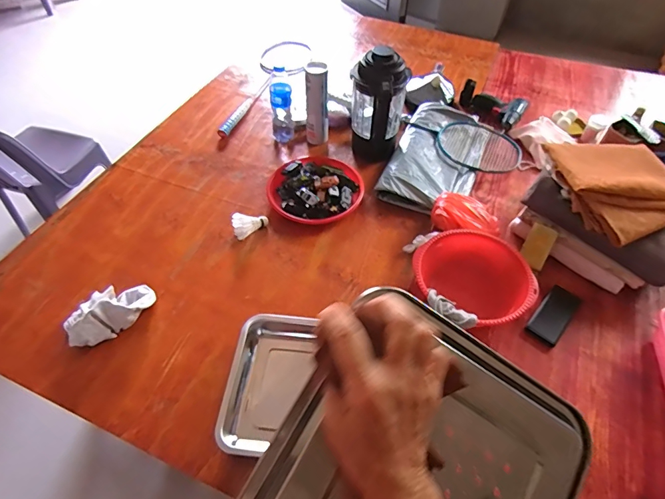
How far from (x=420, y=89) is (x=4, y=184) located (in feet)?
4.76

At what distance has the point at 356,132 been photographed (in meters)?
1.19

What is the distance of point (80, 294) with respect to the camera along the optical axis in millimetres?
921

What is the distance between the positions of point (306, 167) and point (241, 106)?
1.296ft

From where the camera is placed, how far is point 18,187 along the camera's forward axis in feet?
4.68

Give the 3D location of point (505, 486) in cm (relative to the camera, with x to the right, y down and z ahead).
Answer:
(14.4, 19.6, 34.4)

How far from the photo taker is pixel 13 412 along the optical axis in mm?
1400

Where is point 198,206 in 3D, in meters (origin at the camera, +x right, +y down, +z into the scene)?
(-0.354, -0.113, 1.095)

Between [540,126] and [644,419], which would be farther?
[540,126]

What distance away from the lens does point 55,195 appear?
1513mm

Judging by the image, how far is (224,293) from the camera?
917 mm

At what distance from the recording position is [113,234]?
3.368 feet

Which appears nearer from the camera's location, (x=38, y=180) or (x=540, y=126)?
(x=540, y=126)

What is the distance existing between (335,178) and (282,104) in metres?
0.29

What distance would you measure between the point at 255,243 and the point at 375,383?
778mm

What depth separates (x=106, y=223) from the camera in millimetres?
1056

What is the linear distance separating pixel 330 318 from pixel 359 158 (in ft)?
3.27

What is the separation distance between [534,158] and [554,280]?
43.7 cm

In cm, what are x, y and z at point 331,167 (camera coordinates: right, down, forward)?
(-0.3, -22.7, 114.2)

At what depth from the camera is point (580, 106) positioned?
4.576 feet

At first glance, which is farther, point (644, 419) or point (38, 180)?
point (38, 180)

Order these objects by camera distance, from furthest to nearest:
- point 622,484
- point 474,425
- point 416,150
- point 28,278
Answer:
1. point 416,150
2. point 28,278
3. point 622,484
4. point 474,425

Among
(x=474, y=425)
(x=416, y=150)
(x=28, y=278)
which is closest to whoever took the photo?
(x=474, y=425)
